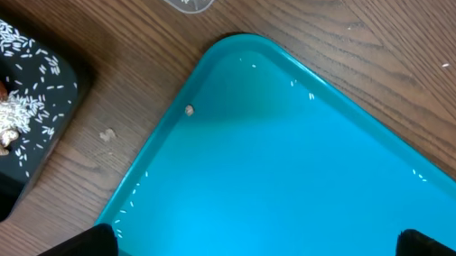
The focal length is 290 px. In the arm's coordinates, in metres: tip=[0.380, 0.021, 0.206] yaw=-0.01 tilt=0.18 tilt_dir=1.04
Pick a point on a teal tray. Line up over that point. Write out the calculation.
Teal tray: at (273, 191)
Where the gripper would land: (238, 108)
Gap right in the picture ~ 0.037 m
Gap up in the picture ~ -0.095 m
Picture right, in the arm's axes = (cos(yaw), sin(yaw)) = (cos(-0.01), sin(-0.01)) = (1.000, -0.010)
Picture up, in the arm's axes = (-sin(yaw), cos(yaw)) = (0.010, 1.000)
Move = gap right * picture right + gap up * picture up = 0.037 * (1.000, -0.010) + (-0.095) * (0.010, 1.000) = (0.036, -0.095) m
Goal = tip + move = (0.380, 0.021) + (0.036, -0.095) = (0.416, -0.074) m
Length of the move = sqrt(0.036**2 + (-0.095)**2) = 0.102 m
Lined up before the move (within 0.02 m)? 0.102 >= 0.02, so no
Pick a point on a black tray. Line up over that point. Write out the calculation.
Black tray: at (0, 180)
Where the gripper would land: (238, 108)
Gap right in the picture ~ -0.247 m
Gap up in the picture ~ -0.074 m
Picture right, in the arm's axes = (cos(yaw), sin(yaw)) = (cos(-0.01), sin(-0.01)) = (1.000, -0.010)
Picture up, in the arm's axes = (-sin(yaw), cos(yaw)) = (0.010, 1.000)
Move = gap right * picture right + gap up * picture up = -0.247 * (1.000, -0.010) + (-0.074) * (0.010, 1.000) = (-0.248, -0.072) m
Goal = tip + move = (0.380, 0.021) + (-0.248, -0.072) = (0.132, -0.051) m
Length of the move = sqrt((-0.248)**2 + (-0.072)**2) = 0.258 m
Lined up before the move (within 0.02 m)? 0.258 >= 0.02, so no
